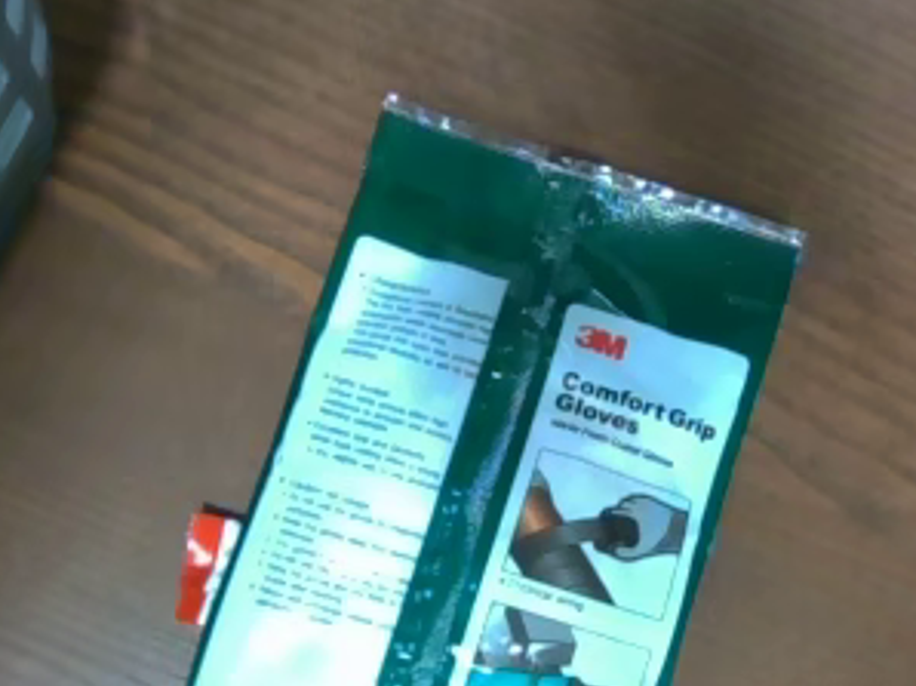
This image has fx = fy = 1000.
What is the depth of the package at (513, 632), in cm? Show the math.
Actual size ≈ 13.3 cm
Endpoints: (242, 542), (667, 684)
Size in the image = sqrt((667 - 242)^2 + (684 - 542)^2) = 448 px
Distance from the camera = focal length * actual size / size in the image = 1000 * 13.3 / 448 = 29.7 cm
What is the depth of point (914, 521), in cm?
33.8
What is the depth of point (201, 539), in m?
0.308
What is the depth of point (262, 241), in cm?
32.4
